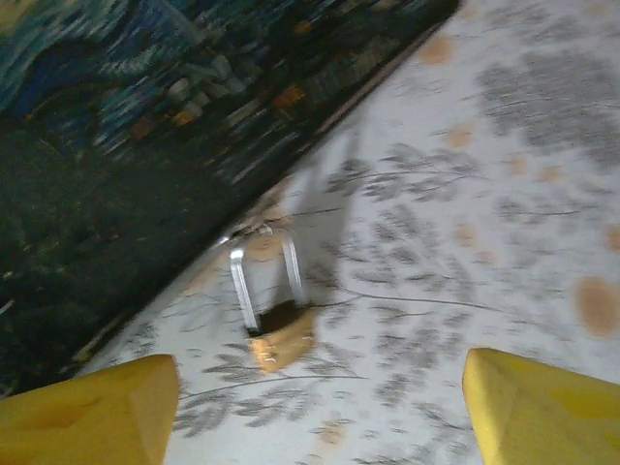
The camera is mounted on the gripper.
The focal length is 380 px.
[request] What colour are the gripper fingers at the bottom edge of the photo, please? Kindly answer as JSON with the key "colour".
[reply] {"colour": "yellow"}
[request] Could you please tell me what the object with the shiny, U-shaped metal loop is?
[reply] A small padlock
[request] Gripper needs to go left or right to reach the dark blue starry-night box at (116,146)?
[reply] left
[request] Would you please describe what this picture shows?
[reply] A small brass padlock lies on a pale surface with a grey leafy pattern and orange spots, beside a dark item with a swirling painted design, with two yellow gripper fingers at the bottom edge.
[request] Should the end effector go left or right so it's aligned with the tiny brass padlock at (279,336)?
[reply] left
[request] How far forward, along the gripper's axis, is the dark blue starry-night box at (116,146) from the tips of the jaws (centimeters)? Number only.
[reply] 1.9
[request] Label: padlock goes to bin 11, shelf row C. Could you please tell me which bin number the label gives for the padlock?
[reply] The label gives bin 11 for the padlock.
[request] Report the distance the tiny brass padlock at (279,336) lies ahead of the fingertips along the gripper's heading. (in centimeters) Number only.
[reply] 4.8
